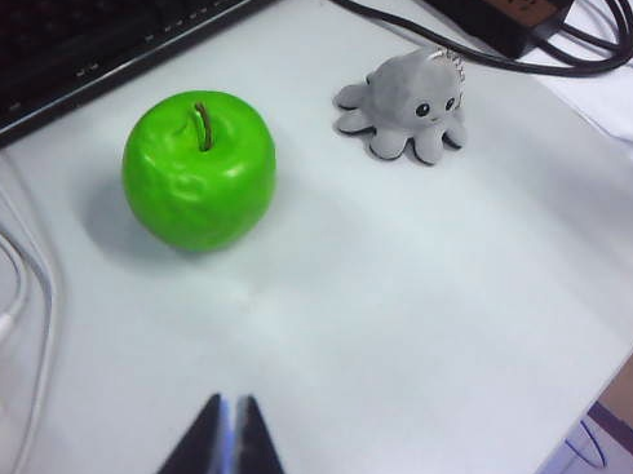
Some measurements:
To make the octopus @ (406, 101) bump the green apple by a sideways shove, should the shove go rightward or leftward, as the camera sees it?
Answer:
leftward
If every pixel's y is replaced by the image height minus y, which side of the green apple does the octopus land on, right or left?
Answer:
right
